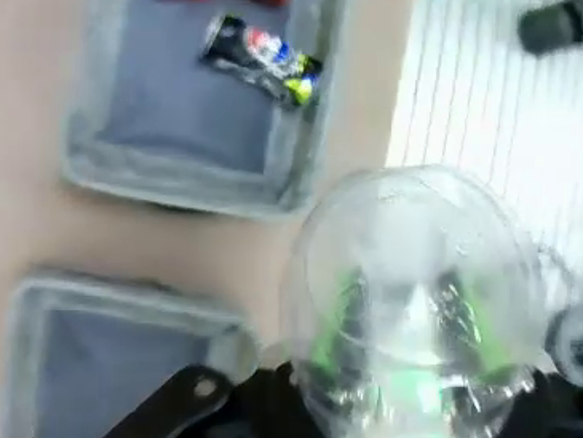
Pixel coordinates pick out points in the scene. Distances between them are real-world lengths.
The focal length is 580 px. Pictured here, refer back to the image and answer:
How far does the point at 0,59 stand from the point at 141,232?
21.0cm

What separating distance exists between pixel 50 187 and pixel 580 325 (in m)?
0.818

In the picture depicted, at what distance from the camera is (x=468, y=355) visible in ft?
0.323

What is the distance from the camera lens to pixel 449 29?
2.557ft

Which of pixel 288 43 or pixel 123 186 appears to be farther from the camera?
pixel 288 43

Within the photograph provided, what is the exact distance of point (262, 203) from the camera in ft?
1.773

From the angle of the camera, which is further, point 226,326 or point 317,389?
point 226,326

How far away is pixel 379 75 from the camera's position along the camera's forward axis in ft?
1.946

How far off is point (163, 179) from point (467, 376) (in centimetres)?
45.9

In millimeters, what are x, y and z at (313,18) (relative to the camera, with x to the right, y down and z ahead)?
(19, -200, 558)

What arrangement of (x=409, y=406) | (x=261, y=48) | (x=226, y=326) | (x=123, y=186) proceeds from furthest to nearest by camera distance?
1. (x=226, y=326)
2. (x=261, y=48)
3. (x=123, y=186)
4. (x=409, y=406)

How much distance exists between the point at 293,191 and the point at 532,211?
1.561 feet

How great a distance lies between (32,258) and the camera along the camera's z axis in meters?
0.508

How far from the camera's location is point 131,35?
0.509 meters

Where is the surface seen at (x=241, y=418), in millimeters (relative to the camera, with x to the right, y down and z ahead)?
(-10, 38, 107)

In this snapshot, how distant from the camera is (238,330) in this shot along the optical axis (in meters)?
0.553

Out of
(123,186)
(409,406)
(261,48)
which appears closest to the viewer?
(409,406)

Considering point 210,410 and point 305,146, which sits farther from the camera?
point 305,146

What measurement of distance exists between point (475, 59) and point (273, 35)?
379 mm

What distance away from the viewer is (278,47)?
50.8cm

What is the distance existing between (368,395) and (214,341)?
1.573 ft

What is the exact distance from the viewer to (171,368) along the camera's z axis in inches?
21.81

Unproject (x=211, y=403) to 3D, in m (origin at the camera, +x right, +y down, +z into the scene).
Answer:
(-0.016, 0.035, 0.105)
